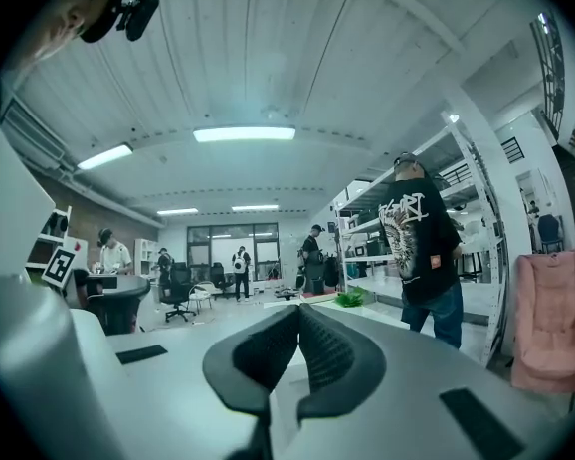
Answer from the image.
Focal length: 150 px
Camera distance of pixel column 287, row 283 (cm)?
522 cm
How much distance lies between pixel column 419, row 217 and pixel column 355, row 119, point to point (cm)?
207 cm
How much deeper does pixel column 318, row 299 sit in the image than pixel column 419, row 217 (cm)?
46 cm
